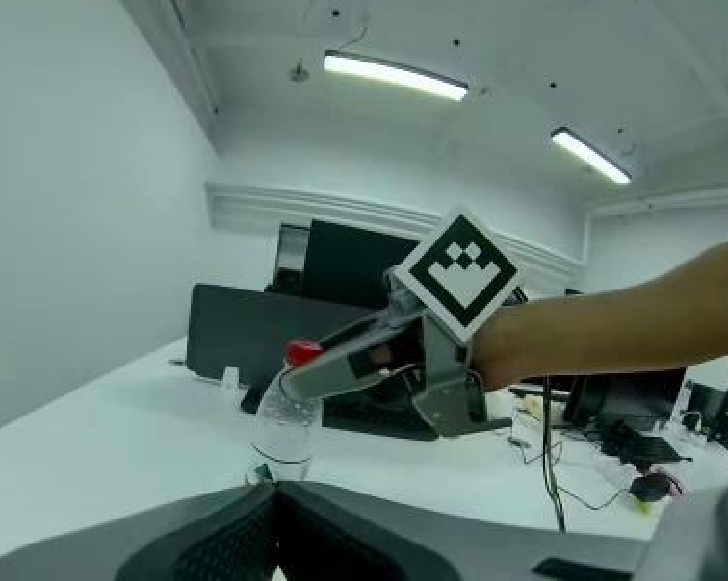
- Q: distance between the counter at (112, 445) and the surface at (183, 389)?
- ~270 millimetres
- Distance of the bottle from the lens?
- ~220 millimetres
